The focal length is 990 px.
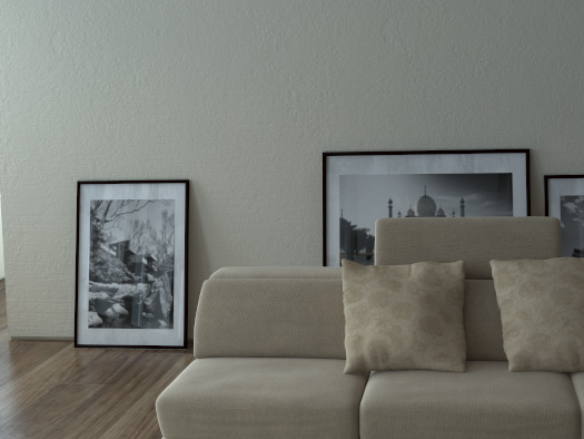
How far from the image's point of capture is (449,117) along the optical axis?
5.59m

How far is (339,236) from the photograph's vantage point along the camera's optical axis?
5699 mm

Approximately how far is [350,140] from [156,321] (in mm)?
1572

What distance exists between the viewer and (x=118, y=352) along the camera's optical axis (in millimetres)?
5858

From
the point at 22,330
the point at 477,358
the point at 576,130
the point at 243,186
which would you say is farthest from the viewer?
the point at 22,330

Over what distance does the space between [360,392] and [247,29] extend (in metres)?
2.67

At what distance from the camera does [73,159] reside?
19.8 feet

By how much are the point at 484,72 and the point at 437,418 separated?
2.55 m

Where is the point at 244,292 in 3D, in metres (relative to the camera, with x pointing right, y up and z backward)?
(-0.21, -0.31, -4.30)

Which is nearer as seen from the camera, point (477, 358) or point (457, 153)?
point (477, 358)

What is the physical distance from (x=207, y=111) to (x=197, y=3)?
2.08 ft

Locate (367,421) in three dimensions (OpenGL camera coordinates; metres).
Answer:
(0.28, -0.73, -3.63)

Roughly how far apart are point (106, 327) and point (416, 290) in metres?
2.55

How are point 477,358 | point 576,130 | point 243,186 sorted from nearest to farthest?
point 477,358 → point 576,130 → point 243,186

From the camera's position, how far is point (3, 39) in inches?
236

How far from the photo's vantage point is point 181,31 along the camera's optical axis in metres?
5.80

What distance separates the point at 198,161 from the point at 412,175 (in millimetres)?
1276

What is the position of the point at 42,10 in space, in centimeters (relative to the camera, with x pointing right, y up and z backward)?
(-150, 126, -593)

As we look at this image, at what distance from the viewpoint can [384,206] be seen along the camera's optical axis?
5663 millimetres

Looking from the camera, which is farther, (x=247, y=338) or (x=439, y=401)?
(x=247, y=338)

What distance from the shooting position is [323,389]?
3756mm

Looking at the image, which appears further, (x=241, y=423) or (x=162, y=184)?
(x=162, y=184)

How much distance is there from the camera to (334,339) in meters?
4.16
